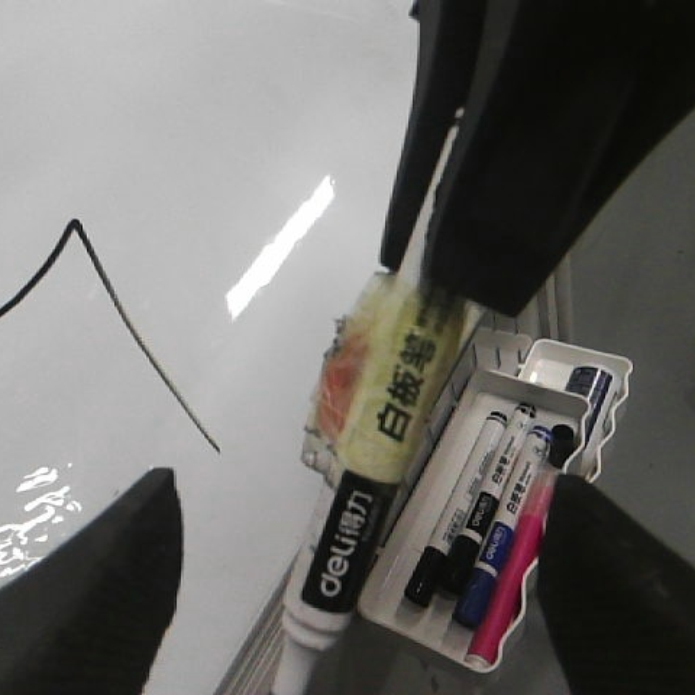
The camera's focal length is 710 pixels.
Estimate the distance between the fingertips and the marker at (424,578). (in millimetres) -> I estimate 344 mm.
